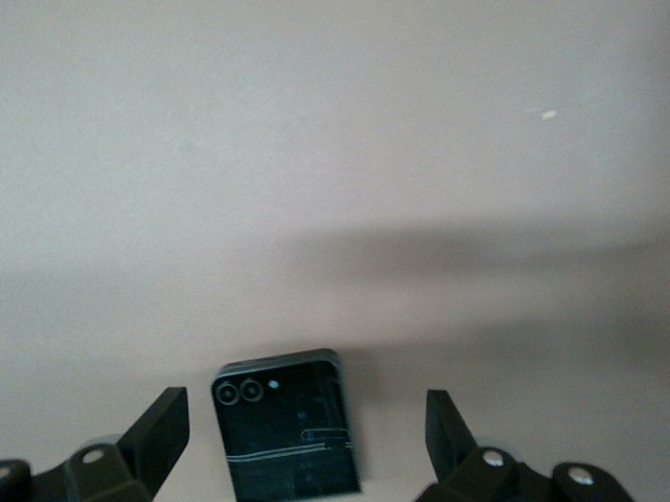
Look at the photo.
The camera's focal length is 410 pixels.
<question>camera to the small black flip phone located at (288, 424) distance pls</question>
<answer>215 millimeters</answer>
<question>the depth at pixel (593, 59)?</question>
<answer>204 millimeters</answer>
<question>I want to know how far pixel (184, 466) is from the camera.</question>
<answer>243 millimeters</answer>
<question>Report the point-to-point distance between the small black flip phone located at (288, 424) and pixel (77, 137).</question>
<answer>192 millimeters</answer>
